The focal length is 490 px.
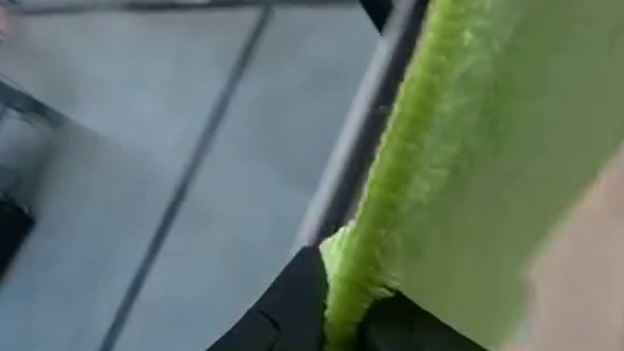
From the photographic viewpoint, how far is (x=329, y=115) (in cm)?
175.9

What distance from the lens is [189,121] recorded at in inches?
85.05

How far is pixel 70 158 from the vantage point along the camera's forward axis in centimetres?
256.0

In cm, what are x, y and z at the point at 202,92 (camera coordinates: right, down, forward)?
(-49.5, -37.4, 219.1)

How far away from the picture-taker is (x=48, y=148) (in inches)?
107.39

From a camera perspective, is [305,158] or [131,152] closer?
[305,158]

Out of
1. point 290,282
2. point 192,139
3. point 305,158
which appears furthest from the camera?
point 192,139

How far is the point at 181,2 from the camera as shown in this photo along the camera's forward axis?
2.60 metres

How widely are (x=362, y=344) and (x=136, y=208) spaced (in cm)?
216.8

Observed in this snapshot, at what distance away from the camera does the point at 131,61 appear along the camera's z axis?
2.65m

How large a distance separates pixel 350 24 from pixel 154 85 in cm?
108.4

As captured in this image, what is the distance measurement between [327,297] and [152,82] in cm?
254.2

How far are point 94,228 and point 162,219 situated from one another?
17.75 inches

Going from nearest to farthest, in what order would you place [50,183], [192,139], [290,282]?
[290,282] → [192,139] → [50,183]

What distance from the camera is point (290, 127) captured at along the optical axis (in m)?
1.83

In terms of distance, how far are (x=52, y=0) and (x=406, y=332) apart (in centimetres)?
418.7

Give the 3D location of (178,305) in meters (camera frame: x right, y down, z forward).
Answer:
(-0.488, 0.473, 1.748)

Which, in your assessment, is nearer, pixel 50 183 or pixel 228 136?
pixel 228 136

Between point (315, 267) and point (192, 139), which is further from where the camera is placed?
point (192, 139)

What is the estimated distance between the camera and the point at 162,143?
2.19 meters

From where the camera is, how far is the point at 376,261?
0.08 m

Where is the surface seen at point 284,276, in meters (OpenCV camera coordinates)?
(-0.005, 0.018, 0.088)

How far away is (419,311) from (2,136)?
331.2 cm
